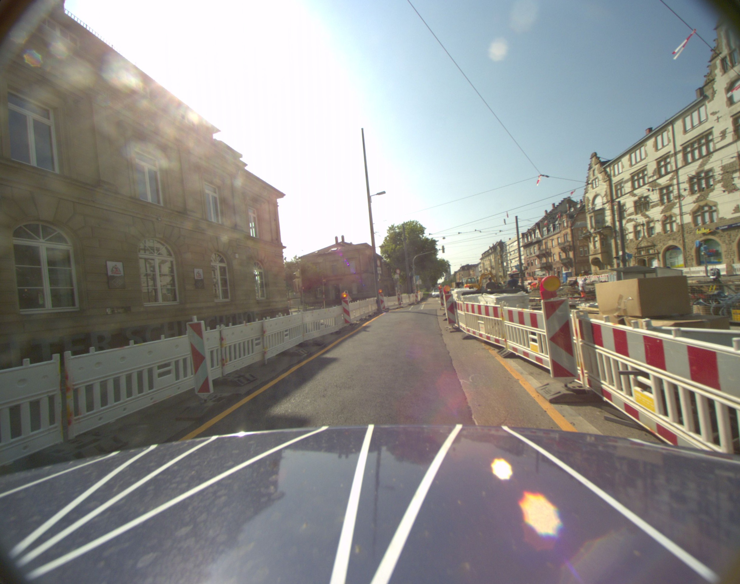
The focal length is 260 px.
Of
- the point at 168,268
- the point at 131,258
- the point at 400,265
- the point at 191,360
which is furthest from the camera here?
the point at 400,265

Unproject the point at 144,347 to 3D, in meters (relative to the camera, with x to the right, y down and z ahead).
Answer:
(-8.52, 1.99, 9.76)

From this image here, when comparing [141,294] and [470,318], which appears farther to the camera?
[141,294]

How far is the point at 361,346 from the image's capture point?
7872 millimetres

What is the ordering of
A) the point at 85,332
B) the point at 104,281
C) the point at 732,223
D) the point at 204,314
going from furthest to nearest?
the point at 732,223, the point at 204,314, the point at 104,281, the point at 85,332

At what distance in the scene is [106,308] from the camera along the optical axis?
29.6 feet

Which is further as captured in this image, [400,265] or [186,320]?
[400,265]

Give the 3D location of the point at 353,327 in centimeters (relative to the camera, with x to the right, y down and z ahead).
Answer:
(-84, 150, 1185)

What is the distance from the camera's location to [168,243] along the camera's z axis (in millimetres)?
11492

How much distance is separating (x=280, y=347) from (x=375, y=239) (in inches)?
551

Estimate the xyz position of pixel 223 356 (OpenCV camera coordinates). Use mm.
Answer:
(-2896, 1206, 5080)

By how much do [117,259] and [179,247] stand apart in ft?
8.63

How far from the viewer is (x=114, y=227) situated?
9.52 metres

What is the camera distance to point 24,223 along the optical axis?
7449mm

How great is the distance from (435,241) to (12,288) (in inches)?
2220

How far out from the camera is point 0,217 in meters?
6.97

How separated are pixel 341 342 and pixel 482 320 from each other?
431 centimetres

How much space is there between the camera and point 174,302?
12030 mm

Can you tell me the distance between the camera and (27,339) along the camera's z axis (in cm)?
727

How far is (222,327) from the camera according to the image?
13308 mm

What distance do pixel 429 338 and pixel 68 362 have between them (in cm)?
1070

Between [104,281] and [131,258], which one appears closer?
[104,281]

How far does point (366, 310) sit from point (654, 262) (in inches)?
1725
